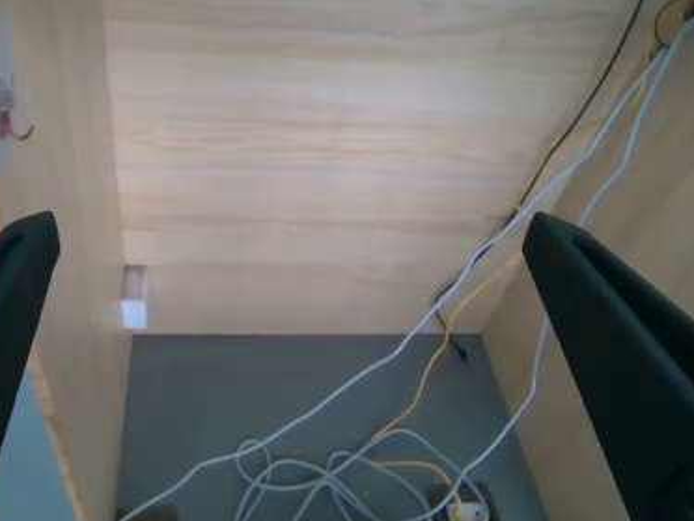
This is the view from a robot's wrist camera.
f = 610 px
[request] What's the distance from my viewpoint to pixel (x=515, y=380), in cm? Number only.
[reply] 126.0
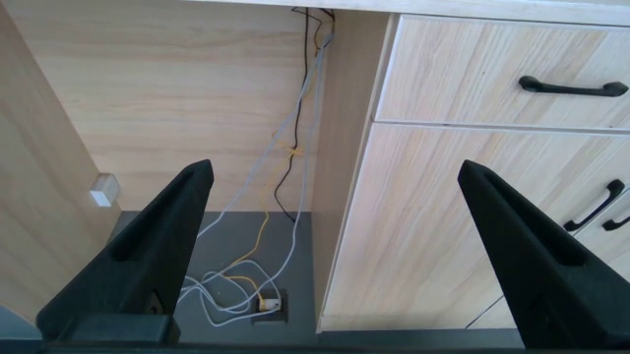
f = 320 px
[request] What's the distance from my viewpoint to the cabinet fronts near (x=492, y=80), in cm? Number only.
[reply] 37.9
